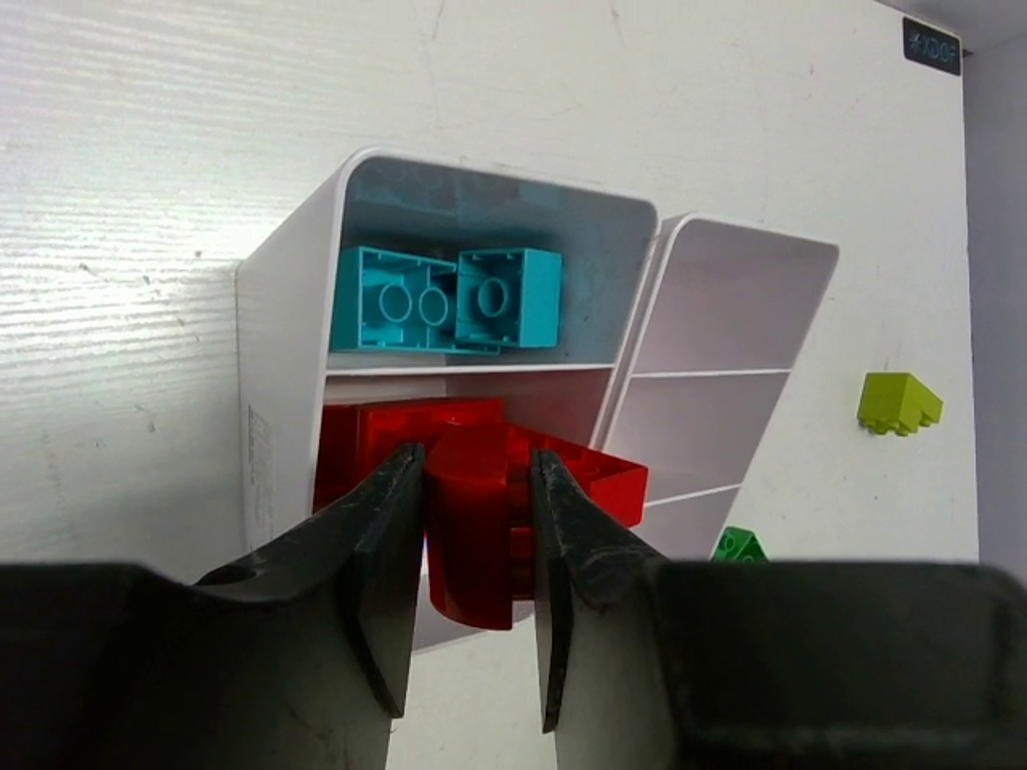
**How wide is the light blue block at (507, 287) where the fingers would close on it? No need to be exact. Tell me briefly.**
My estimate is 36 mm.

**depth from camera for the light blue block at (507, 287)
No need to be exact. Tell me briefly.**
Roughly 210 mm.

